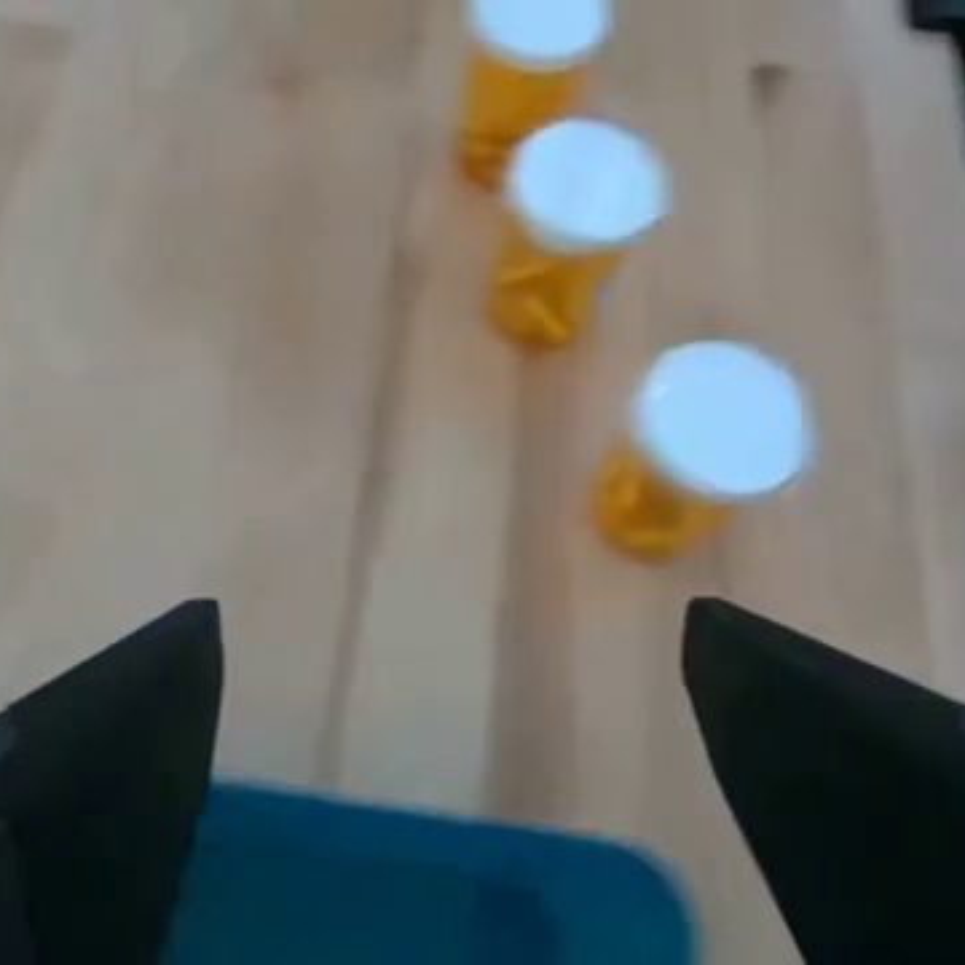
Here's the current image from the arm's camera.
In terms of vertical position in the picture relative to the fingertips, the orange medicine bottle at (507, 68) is further up.
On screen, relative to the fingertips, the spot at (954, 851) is lower.
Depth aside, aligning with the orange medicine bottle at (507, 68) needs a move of 0.031 m to the right and 0.089 m up.
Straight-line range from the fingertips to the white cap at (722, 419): 0.144 m.
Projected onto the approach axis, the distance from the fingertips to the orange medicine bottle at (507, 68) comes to 0.214 m.
